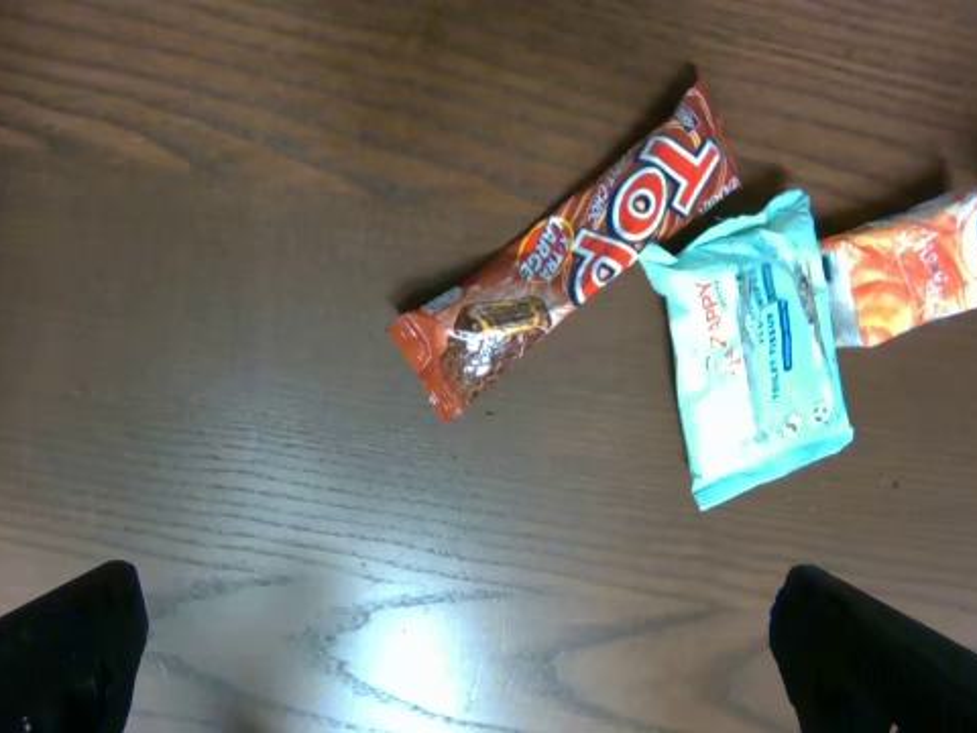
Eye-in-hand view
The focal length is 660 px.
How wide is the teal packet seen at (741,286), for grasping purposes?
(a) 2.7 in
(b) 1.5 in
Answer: a
